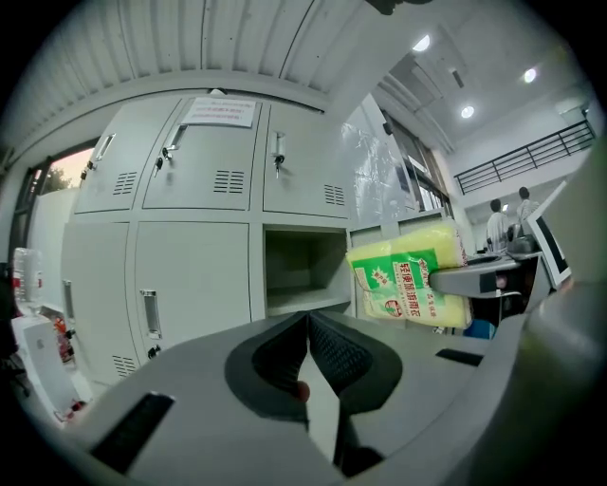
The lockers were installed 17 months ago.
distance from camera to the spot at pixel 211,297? 247 millimetres
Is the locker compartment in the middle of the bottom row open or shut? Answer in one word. Open
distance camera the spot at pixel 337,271 537 millimetres
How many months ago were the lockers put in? The lockers were put in 17 months ago.
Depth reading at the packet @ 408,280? 158 millimetres
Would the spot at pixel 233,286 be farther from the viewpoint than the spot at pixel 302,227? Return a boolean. false
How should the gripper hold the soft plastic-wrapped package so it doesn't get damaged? Gently, without squeezing hard
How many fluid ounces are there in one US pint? 16 fluid ounces
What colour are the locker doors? The locker doors are light grey.
